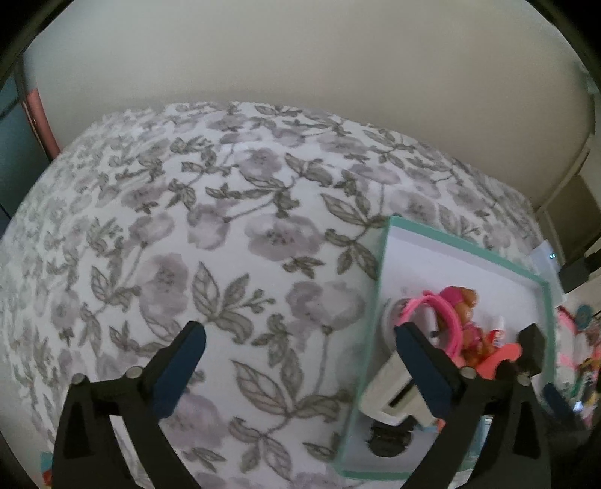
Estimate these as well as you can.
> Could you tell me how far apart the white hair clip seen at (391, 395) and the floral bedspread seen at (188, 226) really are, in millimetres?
243 mm
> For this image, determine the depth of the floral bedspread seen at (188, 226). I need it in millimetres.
232 mm
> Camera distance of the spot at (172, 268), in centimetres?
20.6 cm
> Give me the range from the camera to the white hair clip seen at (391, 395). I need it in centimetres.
11.3 cm
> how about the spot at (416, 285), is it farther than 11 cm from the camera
yes
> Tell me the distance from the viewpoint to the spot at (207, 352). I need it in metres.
0.171 m
